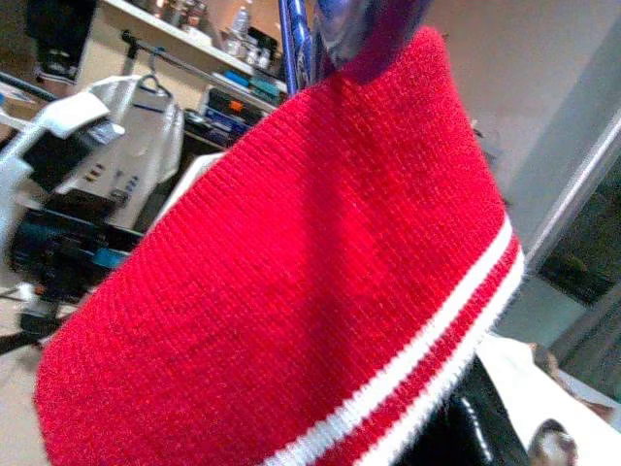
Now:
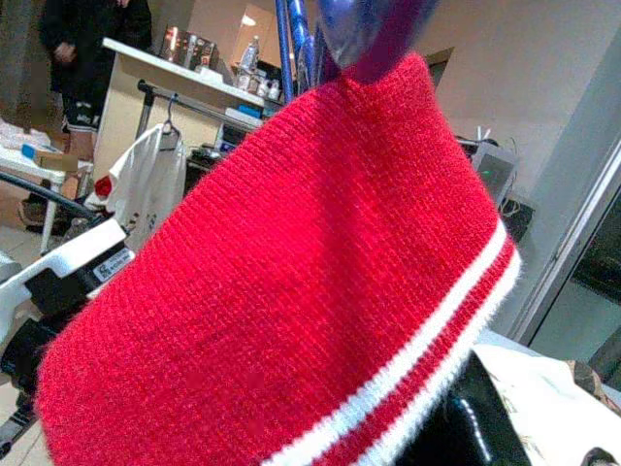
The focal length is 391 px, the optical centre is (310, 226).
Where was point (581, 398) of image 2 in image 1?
[539, 378]
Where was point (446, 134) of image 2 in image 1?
moved
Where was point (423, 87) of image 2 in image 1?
moved
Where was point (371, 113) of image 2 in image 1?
moved
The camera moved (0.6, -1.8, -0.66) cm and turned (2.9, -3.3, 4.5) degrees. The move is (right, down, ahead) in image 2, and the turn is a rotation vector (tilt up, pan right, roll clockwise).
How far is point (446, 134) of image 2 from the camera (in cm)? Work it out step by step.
In image 1: it moved, so can't triangulate
Estimated depth: about 7.0 cm
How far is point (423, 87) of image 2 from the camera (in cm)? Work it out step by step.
In image 1: it moved, so can't triangulate
Estimated depth: about 6.8 cm
